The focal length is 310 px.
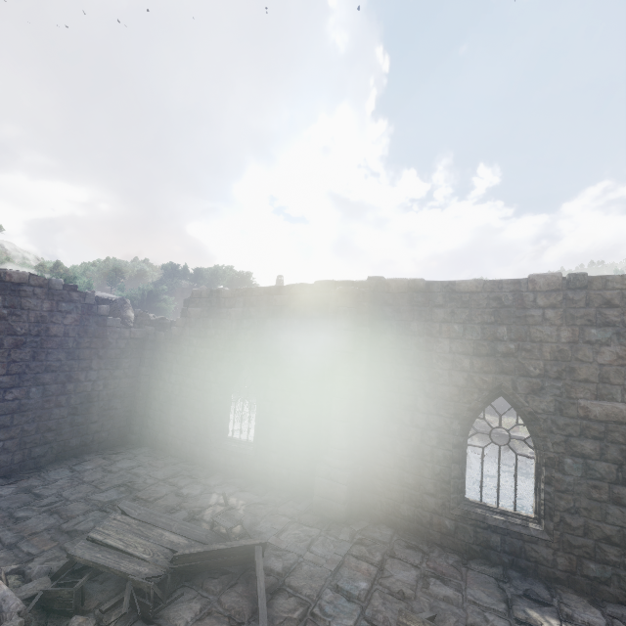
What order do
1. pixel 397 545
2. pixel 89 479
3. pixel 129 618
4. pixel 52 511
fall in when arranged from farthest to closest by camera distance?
1. pixel 89 479
2. pixel 52 511
3. pixel 397 545
4. pixel 129 618

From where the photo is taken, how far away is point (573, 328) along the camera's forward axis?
7.25 m

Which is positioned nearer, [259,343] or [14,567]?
[14,567]

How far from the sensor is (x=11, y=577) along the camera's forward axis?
20.0 feet

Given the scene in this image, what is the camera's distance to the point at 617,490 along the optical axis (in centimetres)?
661

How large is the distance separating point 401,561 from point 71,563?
688 centimetres

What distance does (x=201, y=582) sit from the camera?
20.6 ft

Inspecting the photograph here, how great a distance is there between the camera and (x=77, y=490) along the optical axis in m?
9.55

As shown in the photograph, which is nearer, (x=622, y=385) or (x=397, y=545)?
(x=622, y=385)

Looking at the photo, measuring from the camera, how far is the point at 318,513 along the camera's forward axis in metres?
8.84

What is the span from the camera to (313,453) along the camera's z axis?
9.96m

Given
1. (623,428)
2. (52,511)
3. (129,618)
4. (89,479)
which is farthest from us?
(89,479)

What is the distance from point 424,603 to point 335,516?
2935 mm

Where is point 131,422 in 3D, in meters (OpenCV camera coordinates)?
(-7.86, 4.73, 13.56)

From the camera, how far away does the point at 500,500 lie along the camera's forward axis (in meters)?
22.7

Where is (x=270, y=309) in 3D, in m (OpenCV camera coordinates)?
(-1.53, -0.12, 11.23)

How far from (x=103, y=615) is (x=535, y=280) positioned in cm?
1118

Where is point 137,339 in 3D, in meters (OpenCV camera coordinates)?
(-7.72, 1.18, 13.76)

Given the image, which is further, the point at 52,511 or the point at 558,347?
the point at 52,511

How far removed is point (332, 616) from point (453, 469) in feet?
14.1

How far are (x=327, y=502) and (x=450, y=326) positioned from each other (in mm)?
5964

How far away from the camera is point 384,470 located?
8891 millimetres

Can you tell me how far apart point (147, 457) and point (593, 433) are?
46.3ft
